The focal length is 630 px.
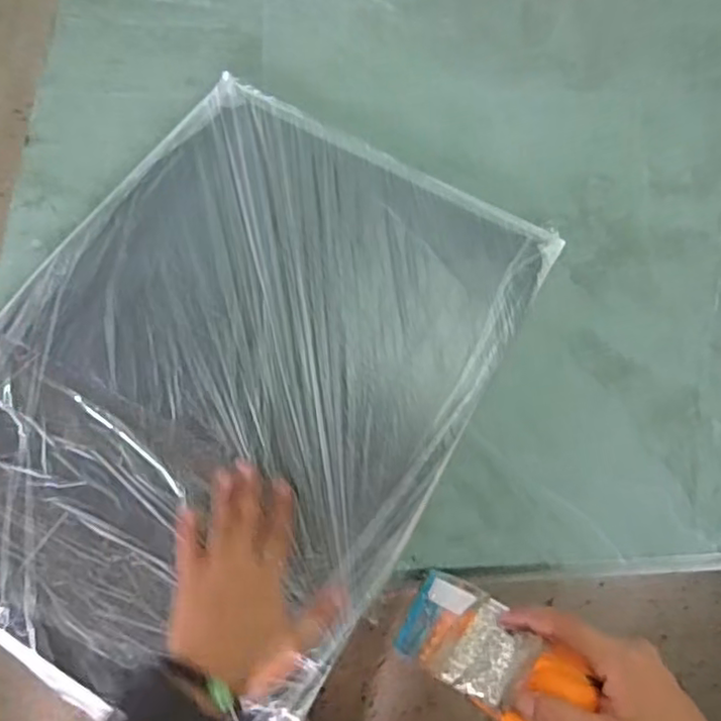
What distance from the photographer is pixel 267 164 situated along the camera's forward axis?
612mm

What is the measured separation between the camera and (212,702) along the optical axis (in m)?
0.369

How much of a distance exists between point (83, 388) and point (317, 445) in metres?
0.194

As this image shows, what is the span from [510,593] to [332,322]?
940 mm

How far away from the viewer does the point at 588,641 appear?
365 mm

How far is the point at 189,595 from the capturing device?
43.5 centimetres

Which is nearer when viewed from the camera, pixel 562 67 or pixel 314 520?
pixel 314 520

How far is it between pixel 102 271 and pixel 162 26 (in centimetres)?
33.5

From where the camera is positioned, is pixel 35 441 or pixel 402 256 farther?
pixel 402 256

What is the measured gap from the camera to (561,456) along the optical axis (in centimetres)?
51.5

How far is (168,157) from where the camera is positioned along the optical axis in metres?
0.606

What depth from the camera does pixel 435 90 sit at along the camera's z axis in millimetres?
690

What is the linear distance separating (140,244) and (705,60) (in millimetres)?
659

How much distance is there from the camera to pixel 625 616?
123.5cm

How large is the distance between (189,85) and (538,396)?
48.8 cm

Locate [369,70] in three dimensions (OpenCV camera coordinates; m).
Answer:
(0.009, -0.317, 0.694)

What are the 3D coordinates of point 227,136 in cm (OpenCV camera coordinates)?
(-12.9, -21.7, 61.9)

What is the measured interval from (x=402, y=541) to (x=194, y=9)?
629 mm

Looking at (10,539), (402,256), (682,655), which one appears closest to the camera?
(10,539)

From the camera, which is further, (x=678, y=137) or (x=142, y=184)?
(x=678, y=137)

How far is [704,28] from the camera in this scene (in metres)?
0.744

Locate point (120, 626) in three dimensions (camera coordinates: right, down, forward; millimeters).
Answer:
(-167, 186, 442)

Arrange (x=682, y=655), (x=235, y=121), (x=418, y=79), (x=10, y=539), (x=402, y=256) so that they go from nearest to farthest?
(x=10, y=539), (x=402, y=256), (x=235, y=121), (x=418, y=79), (x=682, y=655)
